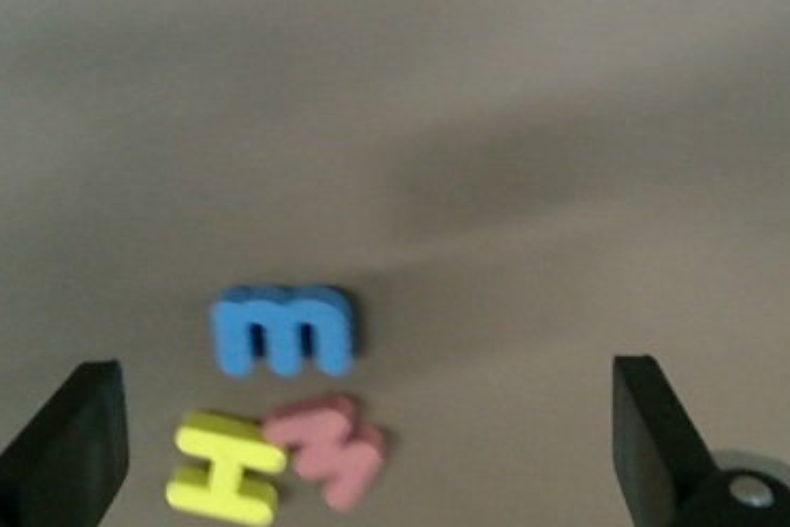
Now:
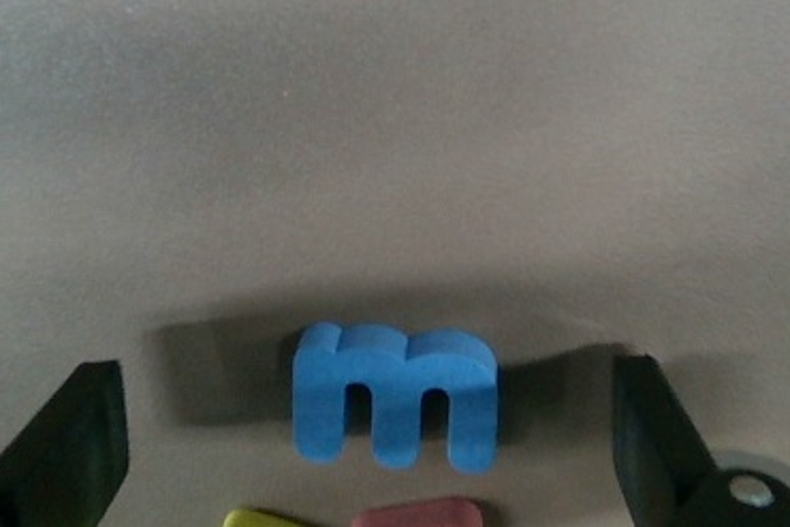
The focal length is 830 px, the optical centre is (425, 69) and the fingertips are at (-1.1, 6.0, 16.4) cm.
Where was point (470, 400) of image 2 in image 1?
[331, 329]
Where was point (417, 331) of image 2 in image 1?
[293, 288]
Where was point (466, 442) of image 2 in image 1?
[333, 357]
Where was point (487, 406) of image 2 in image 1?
[343, 332]
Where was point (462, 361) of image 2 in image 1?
[323, 306]
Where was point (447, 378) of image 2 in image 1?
[314, 316]
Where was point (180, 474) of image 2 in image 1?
[148, 390]
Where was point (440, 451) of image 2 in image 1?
[316, 364]
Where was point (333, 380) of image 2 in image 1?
[239, 322]
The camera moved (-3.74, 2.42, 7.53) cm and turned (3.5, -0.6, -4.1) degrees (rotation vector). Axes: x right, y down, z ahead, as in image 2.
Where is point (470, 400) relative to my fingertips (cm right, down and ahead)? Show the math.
In image 1: (331, 329)
Lens distortion: small
Corrected for the turn = (331, 329) rotated by (-3.5, 0.6, 4.1) degrees = (317, 378)
Disparity in x = 317 - 470 = -153 px
Pixels from centre = 317 - 425 = -108 px
Depth = (focal length * move right - pixels from centre * move ahead) / disparity = (830 * (-3.74) - (-108) * 7.53) / (-153) = (-3104.2 - (-813.24)) / (-153) = -2290.96 / (-153) = 15.0 cm
Right of the camera = (x - centre x) * depth / focal length = (470 - 425) * 15.0 / 830 = 0.8 cm
Down from the camera = (y - centre y) * depth / focal length = (400 - 69) * 15.0 / 830 = 6.0 cm
Offset = (right, down, depth) - fingertips = (0.8, 6.0, 15.0) - (-1.1, 6.0, 16.4) = (1.9, 0.0, -1.4) cm
Between the fingers? yes
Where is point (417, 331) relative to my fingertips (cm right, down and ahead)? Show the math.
In image 1: (293, 288)
Lens distortion: small
Corrected for the turn = (293, 288) rotated by (-3.5, 0.6, 4.1) degrees = (282, 333)
Disparity in x = 282 - 417 = -135 px
Pixels from centre = 282 - 425 = -143 px
Depth = (focal length * move right - pixels from centre * move ahead) / disparity = (830 * (-3.74) - (-143) * 7.53) / (-135) = (-3104.2 - (-1076.79)) / (-135) = -2027.41 / (-135) = 15.0 cm
Right of the camera = (x - centre x) * depth / focal length = (417 - 425) * 15.0 / 830 = -0.1 cm
Down from the camera = (y - centre y) * depth / focal length = (331 - 69) * 15.0 / 830 = 4.7 cm
Offset = (right, down, depth) - fingertips = (-0.1, 4.7, 15.0) - (-1.1, 6.0, 16.4) = (1.0, -1.3, -1.4) cm
Between the fingers? maybe
